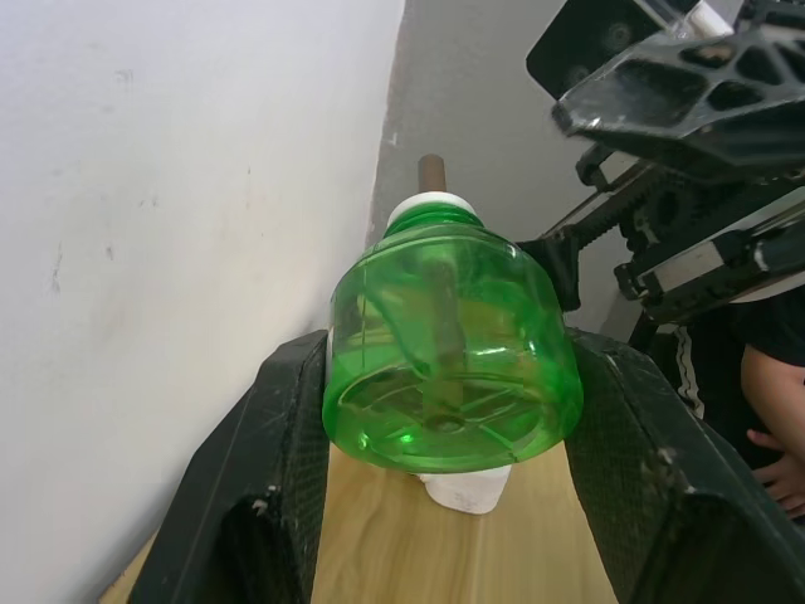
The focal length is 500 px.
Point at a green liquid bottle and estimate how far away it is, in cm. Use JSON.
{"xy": [454, 376], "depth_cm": 7.0}
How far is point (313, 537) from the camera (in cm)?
7.3
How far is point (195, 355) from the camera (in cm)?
31.1
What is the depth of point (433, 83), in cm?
63.3
